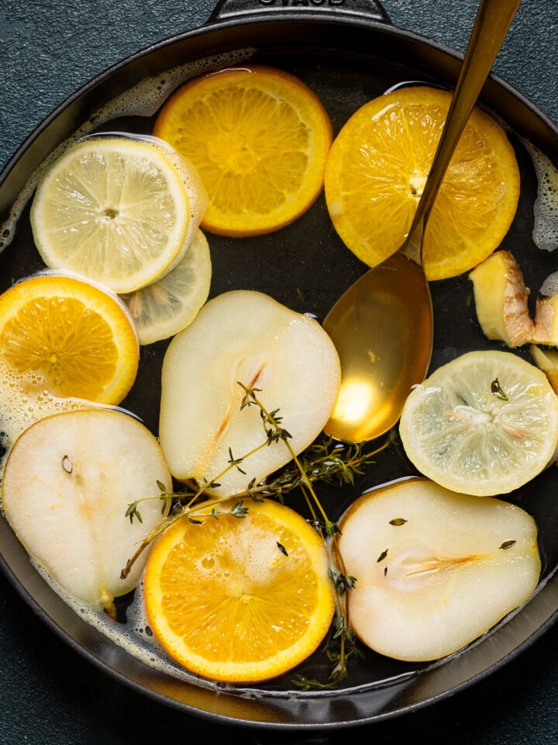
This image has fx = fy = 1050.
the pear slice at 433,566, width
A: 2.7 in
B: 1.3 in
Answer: A
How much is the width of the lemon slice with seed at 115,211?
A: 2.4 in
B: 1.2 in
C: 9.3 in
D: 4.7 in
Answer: A
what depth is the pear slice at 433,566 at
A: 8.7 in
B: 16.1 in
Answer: B
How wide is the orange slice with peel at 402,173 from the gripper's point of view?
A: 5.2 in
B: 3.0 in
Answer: B
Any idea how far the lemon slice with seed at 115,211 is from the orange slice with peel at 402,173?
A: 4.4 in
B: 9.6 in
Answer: A
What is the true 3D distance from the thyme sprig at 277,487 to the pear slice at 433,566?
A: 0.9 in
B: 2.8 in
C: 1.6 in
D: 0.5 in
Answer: B
